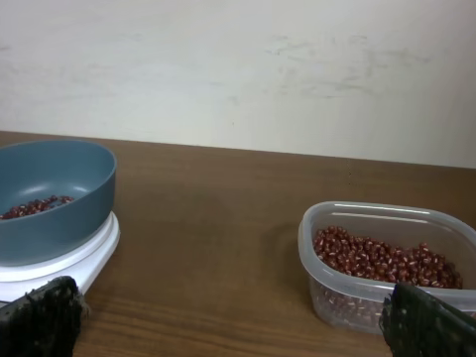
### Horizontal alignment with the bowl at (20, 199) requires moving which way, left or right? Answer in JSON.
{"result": "left"}

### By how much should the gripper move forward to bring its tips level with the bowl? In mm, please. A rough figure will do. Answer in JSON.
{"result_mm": 257}

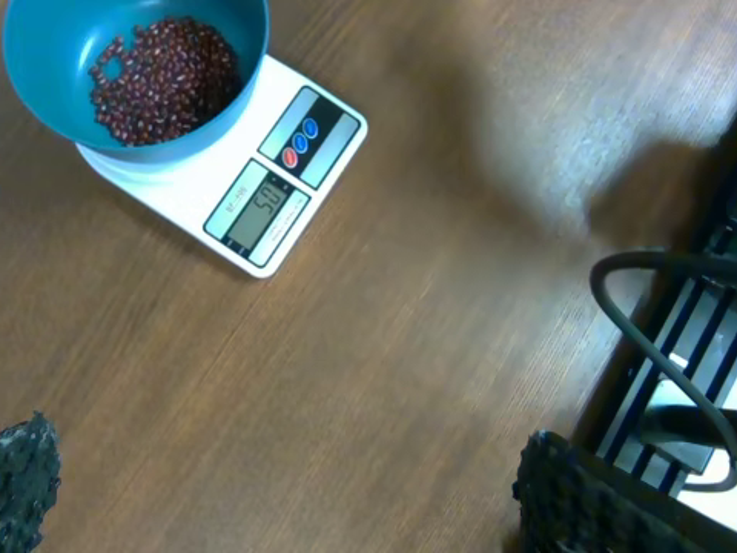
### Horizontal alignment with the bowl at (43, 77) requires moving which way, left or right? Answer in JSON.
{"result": "left"}

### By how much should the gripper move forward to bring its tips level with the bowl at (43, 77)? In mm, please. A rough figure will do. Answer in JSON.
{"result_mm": 290}

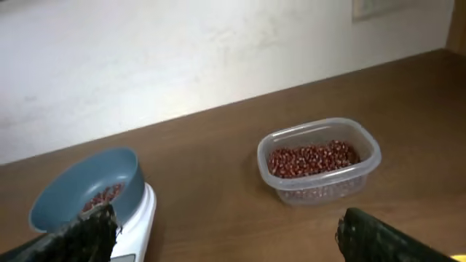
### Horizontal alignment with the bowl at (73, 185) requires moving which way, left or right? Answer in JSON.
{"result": "left"}

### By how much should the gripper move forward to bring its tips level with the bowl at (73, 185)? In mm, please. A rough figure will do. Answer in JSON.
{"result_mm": 266}

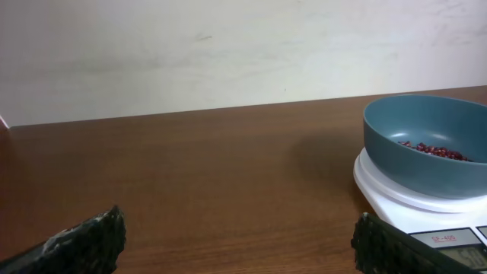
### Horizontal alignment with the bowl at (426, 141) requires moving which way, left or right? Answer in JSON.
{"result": "right"}

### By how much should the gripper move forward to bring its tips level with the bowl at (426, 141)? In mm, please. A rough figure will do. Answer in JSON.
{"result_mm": 248}

